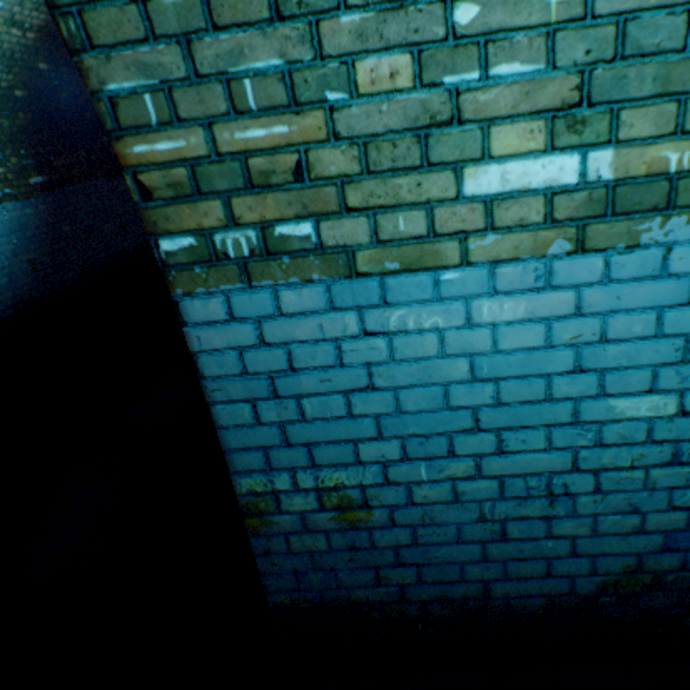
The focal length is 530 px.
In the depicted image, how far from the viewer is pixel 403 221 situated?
4.72ft

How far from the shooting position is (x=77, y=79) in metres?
8.31

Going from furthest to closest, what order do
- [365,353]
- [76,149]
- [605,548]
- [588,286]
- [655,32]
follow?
1. [76,149]
2. [605,548]
3. [365,353]
4. [588,286]
5. [655,32]

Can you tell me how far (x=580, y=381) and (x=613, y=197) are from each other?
0.55 m

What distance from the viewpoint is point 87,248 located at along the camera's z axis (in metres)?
8.80

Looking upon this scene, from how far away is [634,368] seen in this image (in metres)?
1.55

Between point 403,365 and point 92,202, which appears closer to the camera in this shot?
point 403,365

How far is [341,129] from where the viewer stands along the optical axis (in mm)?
1353

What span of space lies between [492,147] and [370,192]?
0.33 metres

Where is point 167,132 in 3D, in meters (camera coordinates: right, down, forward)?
(-0.45, -0.55, 1.41)

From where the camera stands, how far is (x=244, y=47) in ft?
4.22

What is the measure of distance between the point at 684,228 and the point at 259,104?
3.78ft

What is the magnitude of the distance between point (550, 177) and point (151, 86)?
1032 mm

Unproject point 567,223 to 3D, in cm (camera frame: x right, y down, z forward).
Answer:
(60, -33, 139)

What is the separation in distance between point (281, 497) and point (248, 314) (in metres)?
0.68

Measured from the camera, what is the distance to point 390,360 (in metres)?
1.63

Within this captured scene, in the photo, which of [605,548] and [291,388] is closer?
[291,388]

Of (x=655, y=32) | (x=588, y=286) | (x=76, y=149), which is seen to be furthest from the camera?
(x=76, y=149)

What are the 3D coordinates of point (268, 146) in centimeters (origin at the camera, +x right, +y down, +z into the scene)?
(-19, -51, 139)

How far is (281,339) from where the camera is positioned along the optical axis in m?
1.64

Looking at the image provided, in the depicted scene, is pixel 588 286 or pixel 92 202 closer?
pixel 588 286

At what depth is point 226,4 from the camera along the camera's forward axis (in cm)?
124

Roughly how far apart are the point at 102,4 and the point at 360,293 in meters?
0.92
